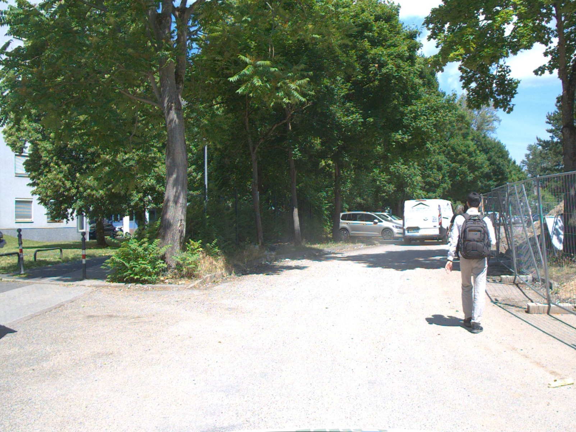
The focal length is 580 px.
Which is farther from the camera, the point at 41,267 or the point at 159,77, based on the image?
the point at 41,267

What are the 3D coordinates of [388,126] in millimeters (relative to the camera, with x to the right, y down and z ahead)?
(4494, -3821, 25755)

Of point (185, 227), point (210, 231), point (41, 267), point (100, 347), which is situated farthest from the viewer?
point (41, 267)

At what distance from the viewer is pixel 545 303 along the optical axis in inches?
348

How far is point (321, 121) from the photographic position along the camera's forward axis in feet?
74.0

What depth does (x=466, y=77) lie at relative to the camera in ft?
54.2

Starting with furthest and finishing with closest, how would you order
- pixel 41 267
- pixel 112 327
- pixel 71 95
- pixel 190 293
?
pixel 41 267 > pixel 71 95 > pixel 190 293 > pixel 112 327

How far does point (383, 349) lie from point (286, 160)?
19.1 metres

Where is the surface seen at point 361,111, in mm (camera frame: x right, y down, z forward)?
(2988, -4002, 23333)

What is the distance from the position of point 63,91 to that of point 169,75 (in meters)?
3.35

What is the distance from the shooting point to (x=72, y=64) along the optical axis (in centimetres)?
1178

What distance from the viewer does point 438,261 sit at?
17148 millimetres

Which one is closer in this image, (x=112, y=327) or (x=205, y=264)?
(x=112, y=327)

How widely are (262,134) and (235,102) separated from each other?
3281 mm

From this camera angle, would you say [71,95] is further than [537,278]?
Yes

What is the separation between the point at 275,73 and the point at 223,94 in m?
4.39

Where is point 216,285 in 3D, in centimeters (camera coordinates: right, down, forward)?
(-150, 139, 1232)

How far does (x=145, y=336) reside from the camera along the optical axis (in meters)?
7.54

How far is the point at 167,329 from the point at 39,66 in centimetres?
872

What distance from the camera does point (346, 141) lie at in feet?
80.6

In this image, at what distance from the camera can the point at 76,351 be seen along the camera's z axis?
675 cm

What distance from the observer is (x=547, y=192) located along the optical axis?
8.53 meters

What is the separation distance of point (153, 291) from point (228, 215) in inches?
255
